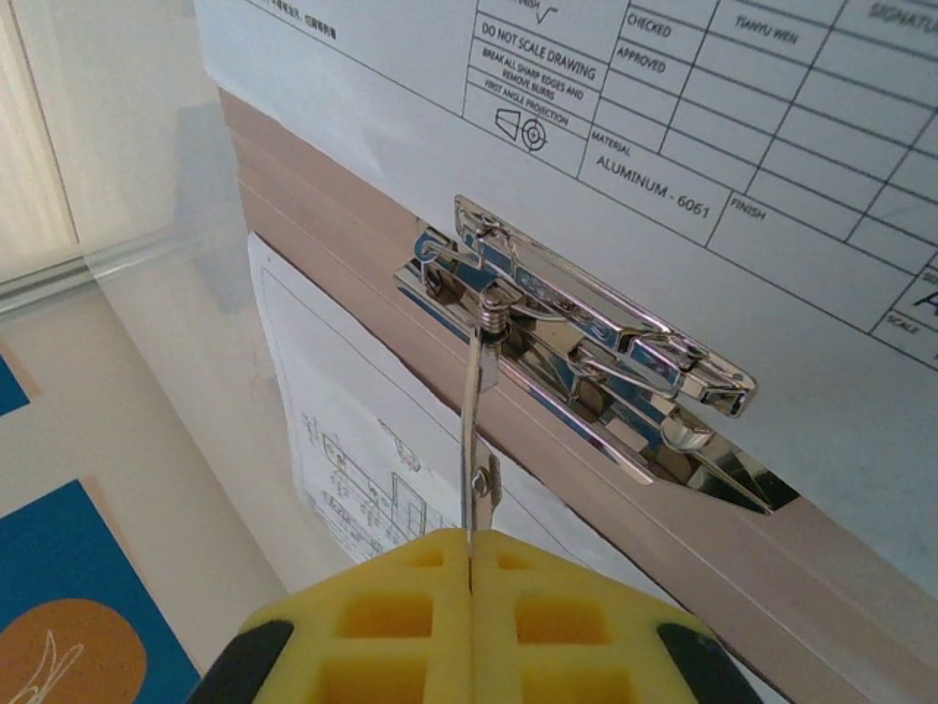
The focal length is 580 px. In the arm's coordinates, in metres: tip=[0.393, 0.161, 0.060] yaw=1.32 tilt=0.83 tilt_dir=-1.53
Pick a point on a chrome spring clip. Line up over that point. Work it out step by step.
Chrome spring clip: at (586, 345)
Going straight down, the gripper lands at: (629, 426)
Gap right in the picture ≈ -0.013 m
Gap up in the picture ≈ 0.014 m
Picture right, in the arm's axes = (cos(yaw), sin(yaw)) = (cos(1.32), sin(1.32)) = (0.248, 0.969)
Picture up, in the arm's axes = (-sin(yaw), cos(yaw)) = (-0.969, 0.248)
Move = gap right × picture right + gap up × picture up = -0.013 × (0.248, 0.969) + 0.014 × (-0.969, 0.248) = (-0.017, -0.009) m
Goal = tip + move = (0.393, 0.161) + (-0.017, -0.009) = (0.376, 0.152) m
Length of the move = √((-0.017)² + (-0.009)²) = 0.019 m
Lined up already (within 0.02 m)? 0.019 < 0.02, so yes
